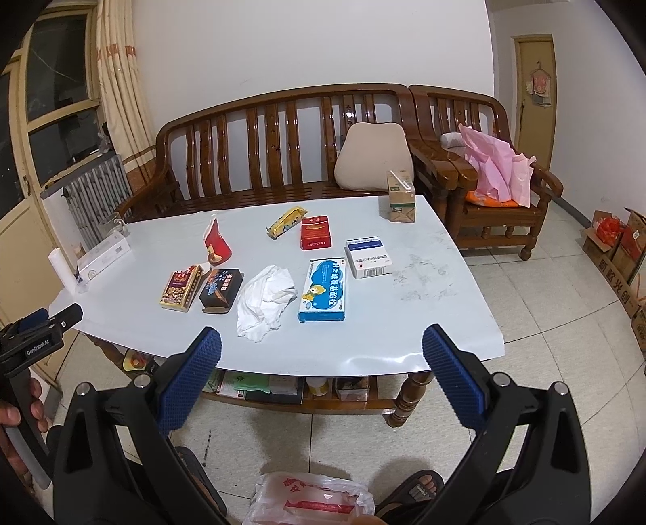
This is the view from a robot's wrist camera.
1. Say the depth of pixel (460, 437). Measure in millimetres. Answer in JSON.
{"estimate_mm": 526}
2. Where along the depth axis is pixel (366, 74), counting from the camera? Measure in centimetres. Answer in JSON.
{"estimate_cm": 115.8}
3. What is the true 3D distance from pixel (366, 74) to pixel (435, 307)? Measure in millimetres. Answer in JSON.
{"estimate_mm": 1426}
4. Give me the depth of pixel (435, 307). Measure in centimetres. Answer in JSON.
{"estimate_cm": 32.6}
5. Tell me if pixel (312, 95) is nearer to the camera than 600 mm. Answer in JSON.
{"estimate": false}
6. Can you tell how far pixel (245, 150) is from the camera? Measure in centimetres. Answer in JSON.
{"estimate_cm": 142.0}
